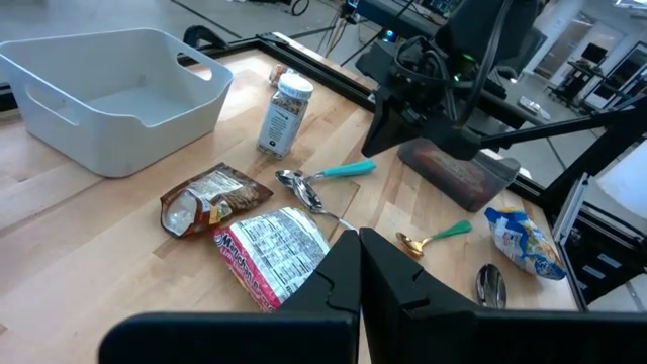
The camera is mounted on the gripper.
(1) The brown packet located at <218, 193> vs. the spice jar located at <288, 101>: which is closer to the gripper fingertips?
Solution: brown packet
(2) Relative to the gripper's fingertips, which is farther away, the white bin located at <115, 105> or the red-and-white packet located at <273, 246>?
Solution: white bin
